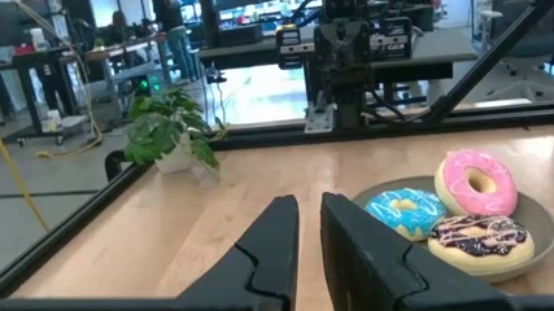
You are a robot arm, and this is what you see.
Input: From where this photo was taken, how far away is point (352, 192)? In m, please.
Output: From the viewpoint of this photo, point (352, 192) is 0.565 m away.
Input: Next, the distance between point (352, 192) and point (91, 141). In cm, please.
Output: Point (352, 192) and point (91, 141) sit about 358.4 cm from each other.
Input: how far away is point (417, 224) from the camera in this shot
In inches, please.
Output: Point (417, 224) is at a depth of 16.7 in.
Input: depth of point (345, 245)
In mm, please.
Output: The z-distance from the camera to point (345, 245) is 82 mm.
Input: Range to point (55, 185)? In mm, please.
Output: The camera sees point (55, 185) at a depth of 2911 mm.
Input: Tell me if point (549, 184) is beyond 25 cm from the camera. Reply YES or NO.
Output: YES.
